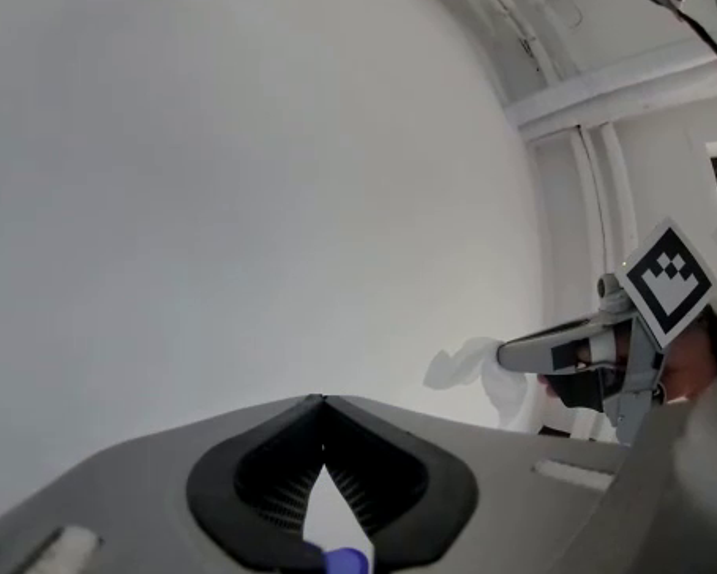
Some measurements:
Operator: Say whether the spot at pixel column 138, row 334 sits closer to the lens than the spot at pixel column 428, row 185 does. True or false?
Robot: True
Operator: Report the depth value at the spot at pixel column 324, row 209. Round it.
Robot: Approximately 16 in.
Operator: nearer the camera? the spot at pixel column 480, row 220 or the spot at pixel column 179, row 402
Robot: The spot at pixel column 179, row 402 sits closer.
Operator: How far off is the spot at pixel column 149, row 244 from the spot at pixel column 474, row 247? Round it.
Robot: I get 31 in.
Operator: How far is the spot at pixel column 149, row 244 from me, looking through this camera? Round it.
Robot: The spot at pixel column 149, row 244 sits about 10 in away.
